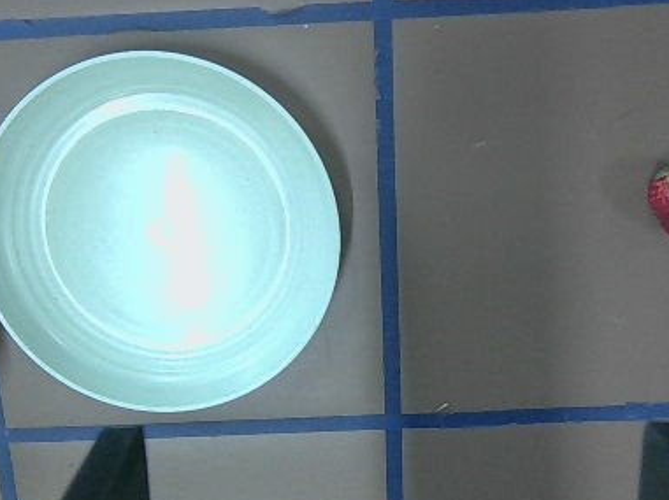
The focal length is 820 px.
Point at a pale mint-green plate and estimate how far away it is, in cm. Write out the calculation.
Position in the image: (157, 220)
Opposite edges: (156, 53), (156, 409)
Size in the image = 409 − 53 = 356 px
Actual size ≈ 19.5 cm
Distance from the camera = focal length × actual size / size in the image = 820 × 19.5 / 356 = 44.9 cm
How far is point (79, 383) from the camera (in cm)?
45.8
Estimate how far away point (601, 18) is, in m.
0.43
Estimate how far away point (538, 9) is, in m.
0.43
